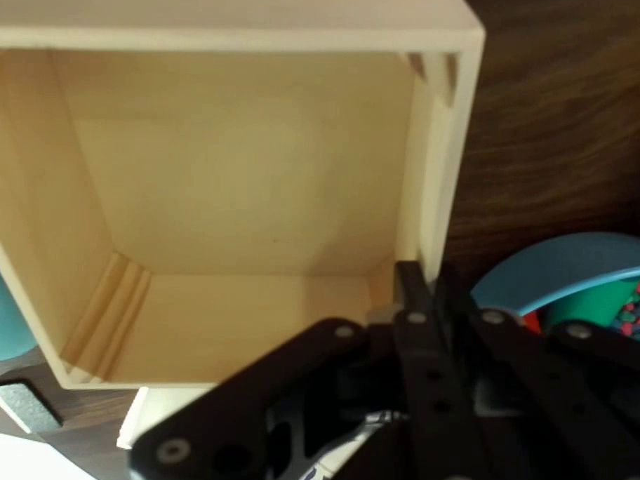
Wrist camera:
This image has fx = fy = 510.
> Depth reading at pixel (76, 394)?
I'd say 0.338m.
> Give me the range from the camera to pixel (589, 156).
It's roughly 0.236m from the lens.
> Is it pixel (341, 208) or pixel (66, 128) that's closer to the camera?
pixel (66, 128)
